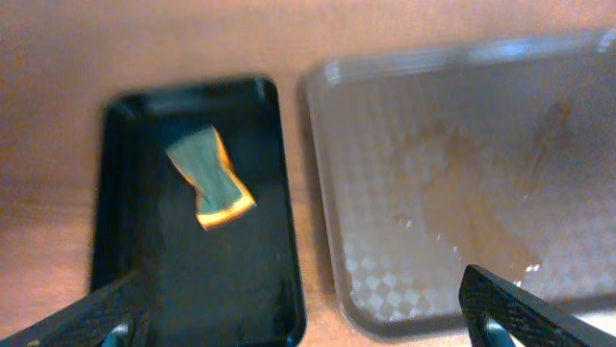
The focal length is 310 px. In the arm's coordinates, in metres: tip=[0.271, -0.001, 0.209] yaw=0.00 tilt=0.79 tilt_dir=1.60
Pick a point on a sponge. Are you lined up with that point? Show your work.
Sponge: pixel (197, 153)
Where the gripper would land, going straight down: (315, 284)
Gap right in the picture ≈ -0.120 m
Gap up in the picture ≈ 0.126 m
Picture right, in the arm's axes = (cos(yaw), sin(yaw)) = (cos(0.00), sin(0.00)) = (1.000, 0.000)
Picture up, in the arm's axes = (-sin(yaw), cos(yaw)) = (0.000, 1.000)
Move = gap right · picture right + gap up · picture up = -0.120 · (1.000, 0.000) + 0.126 · (0.000, 1.000) = (-0.120, 0.126) m
Target = tip + move = (0.271, -0.001) + (-0.120, 0.126) = (0.151, 0.125) m
Length of the move = √((-0.120)² + 0.126²) = 0.174 m
Lined up (within 0.02 m)? 0.174 ≥ 0.02, so no
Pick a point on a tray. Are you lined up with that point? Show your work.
Tray: pixel (227, 288)
Where the gripper would land, going straight down: (315, 284)
Gap right in the picture ≈ -0.086 m
Gap up in the picture ≈ -0.004 m
Picture right, in the arm's axes = (cos(yaw), sin(yaw)) = (cos(0.00), sin(0.00)) = (1.000, 0.000)
Picture up, in the arm's axes = (-sin(yaw), cos(yaw)) = (0.000, 1.000)
Move = gap right · picture right + gap up · picture up = -0.086 · (1.000, 0.000) + (-0.004) · (0.000, 1.000) = (-0.086, -0.004) m
Target = tip + move = (0.271, -0.001) + (-0.086, -0.004) = (0.185, -0.005) m
Length of the move = √((-0.086)² + (-0.004)²) = 0.086 m
Lined up (within 0.02 m)? 0.086 ≥ 0.02, so no
